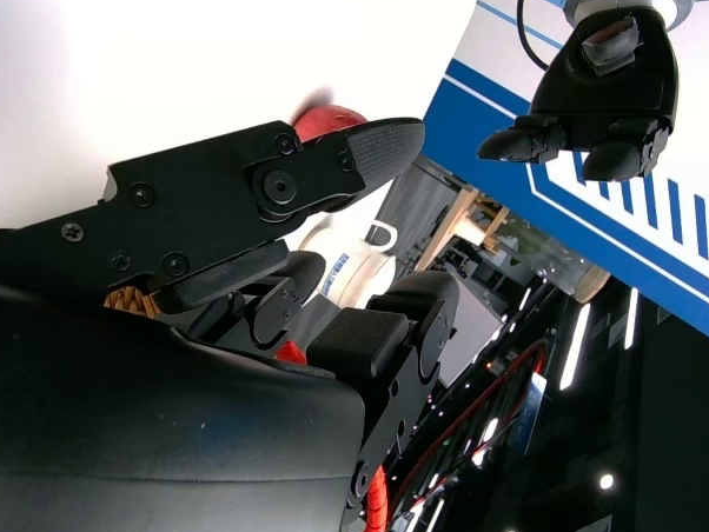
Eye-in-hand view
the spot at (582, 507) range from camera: 134.0 in
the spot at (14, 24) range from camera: 6.8 in
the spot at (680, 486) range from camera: 110.5 in
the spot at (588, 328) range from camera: 200.5 in
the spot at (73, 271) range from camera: 2.7 in
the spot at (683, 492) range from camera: 108.5 in
